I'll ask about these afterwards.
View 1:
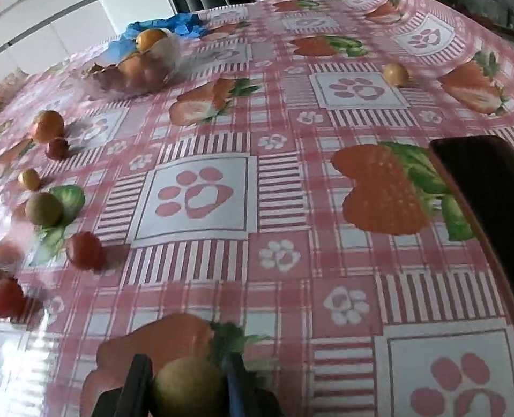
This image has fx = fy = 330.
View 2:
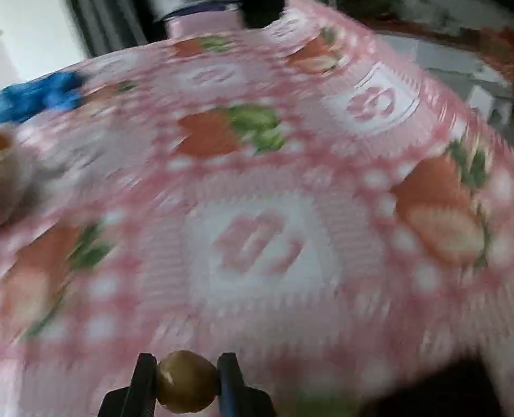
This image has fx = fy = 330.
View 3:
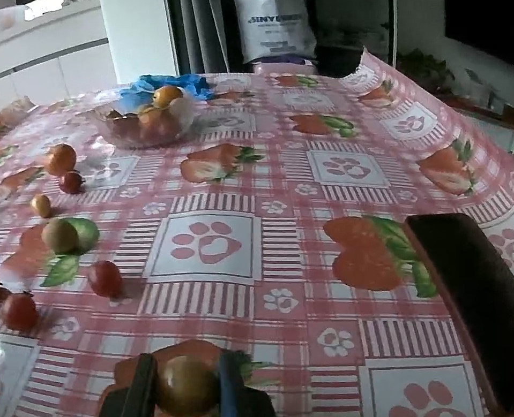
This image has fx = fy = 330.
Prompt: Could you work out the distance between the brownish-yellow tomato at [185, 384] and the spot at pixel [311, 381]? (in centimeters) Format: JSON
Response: {"result_cm": 7.9}

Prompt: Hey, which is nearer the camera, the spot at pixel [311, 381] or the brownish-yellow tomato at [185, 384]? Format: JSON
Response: {"result": "brownish-yellow tomato at [185, 384]"}

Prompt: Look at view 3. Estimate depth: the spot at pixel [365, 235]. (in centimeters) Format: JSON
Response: {"result_cm": 24.0}

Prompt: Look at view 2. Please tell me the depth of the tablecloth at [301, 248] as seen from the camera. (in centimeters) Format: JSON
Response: {"result_cm": 18.0}

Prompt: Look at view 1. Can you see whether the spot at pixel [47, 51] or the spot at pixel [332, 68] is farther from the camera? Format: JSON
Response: {"result": "spot at pixel [47, 51]"}

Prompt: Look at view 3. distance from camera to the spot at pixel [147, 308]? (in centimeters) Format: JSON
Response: {"result_cm": 18.0}

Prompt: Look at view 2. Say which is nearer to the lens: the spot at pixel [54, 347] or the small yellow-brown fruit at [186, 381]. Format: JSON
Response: {"result": "small yellow-brown fruit at [186, 381]"}

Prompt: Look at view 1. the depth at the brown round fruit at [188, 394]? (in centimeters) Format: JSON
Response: {"result_cm": 8.5}

